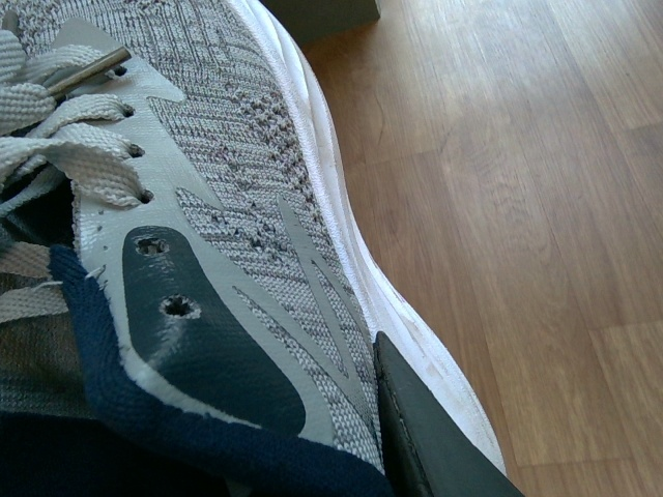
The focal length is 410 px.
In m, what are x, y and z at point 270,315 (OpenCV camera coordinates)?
(-0.011, 0.011, 0.072)

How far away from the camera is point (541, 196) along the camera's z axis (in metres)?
0.543

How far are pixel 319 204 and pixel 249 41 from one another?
61mm

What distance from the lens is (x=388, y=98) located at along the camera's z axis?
0.652 m

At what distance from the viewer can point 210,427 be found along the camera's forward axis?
7.4cm

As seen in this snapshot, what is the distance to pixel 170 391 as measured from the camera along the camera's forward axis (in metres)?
0.074

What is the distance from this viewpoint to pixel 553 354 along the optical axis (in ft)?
1.581

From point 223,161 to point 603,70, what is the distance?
67.3 centimetres

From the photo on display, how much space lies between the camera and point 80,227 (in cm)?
7.4

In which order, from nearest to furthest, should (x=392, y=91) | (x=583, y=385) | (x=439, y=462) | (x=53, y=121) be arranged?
(x=439, y=462)
(x=53, y=121)
(x=583, y=385)
(x=392, y=91)

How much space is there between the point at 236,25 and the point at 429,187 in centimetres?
48.2

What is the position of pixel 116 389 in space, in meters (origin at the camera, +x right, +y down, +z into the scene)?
(-0.038, 0.024, 0.073)

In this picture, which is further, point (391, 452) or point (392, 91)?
point (392, 91)

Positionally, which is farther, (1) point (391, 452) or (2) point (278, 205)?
(2) point (278, 205)

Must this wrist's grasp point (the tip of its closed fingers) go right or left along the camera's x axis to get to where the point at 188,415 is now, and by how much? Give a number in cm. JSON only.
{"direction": "left", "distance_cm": 3.4}

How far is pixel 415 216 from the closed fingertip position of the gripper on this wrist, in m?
0.495

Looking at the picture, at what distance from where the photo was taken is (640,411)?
444 millimetres

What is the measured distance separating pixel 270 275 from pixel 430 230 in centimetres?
51.1

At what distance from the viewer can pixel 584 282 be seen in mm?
498

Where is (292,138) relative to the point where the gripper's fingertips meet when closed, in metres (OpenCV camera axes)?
(-0.019, -0.056, 0.018)

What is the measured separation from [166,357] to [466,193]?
550mm

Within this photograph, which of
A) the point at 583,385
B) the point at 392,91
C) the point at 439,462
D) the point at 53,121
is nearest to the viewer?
the point at 439,462

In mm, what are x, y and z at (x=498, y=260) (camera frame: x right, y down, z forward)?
(214, 9, 528)

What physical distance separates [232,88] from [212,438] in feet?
0.292

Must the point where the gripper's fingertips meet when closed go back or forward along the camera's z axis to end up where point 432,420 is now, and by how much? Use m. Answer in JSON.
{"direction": "back", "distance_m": 0.031}

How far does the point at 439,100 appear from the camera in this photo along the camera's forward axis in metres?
0.629

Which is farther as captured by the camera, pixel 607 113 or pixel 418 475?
pixel 607 113
